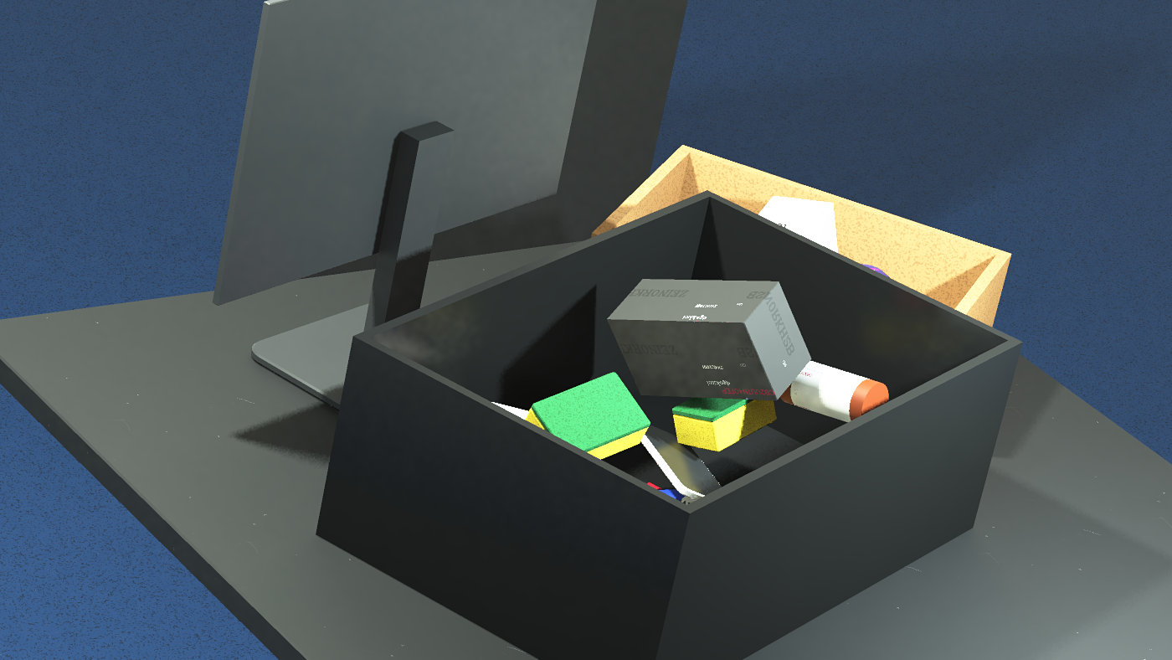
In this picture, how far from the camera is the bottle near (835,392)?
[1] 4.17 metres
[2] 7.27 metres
1
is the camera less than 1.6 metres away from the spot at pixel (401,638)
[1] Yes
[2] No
2
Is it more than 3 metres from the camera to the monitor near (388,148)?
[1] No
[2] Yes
2
